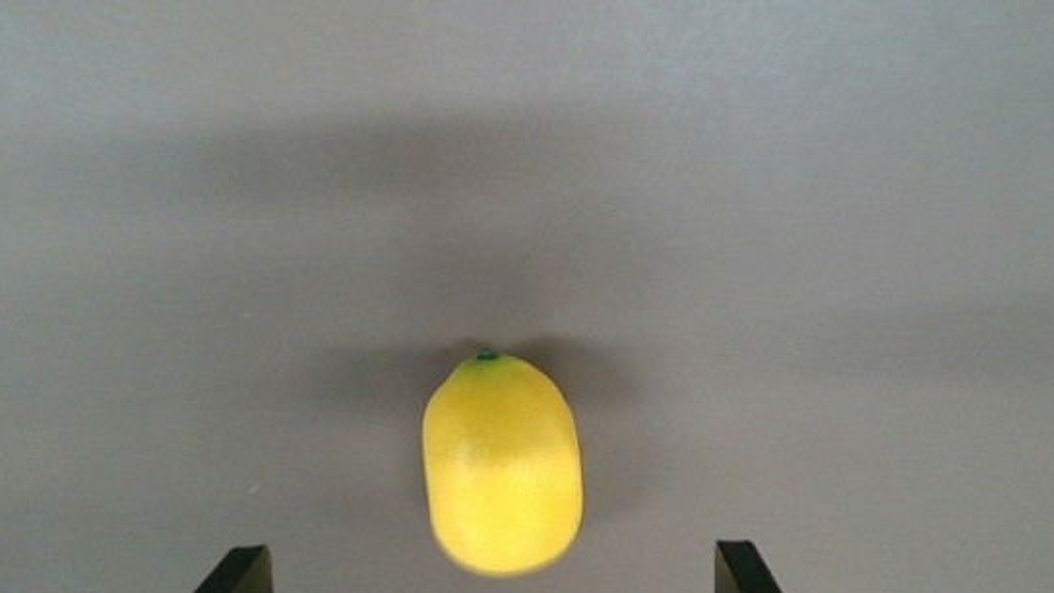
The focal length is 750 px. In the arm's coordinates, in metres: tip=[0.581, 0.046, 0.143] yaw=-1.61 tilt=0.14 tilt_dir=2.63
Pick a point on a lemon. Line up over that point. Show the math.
Lemon: pixel (502, 458)
Where the gripper would land: (531, 366)
Error right in the image ~ -0.008 m
Error up in the image ~ -0.022 m
Image right, in the arm's axes = (cos(yaw), sin(yaw)) = (cos(-1.61), sin(-1.61)) = (-0.039, -0.999)
Image up, in the arm's axes = (-sin(yaw), cos(yaw)) = (0.999, -0.039)
Move = error right * image right + error up * image up = -0.008 * (-0.039, -0.999) + (-0.022) * (0.999, -0.039) = (-0.022, 0.009) m
New position = tip + move = (0.581, 0.046) + (-0.022, 0.009) = (0.559, 0.055) m
Distance to move = sqrt((-0.022)**2 + 0.009**2) = 0.024 m
Lined up already (within 0.02 m)? 0.024 >= 0.02, so no
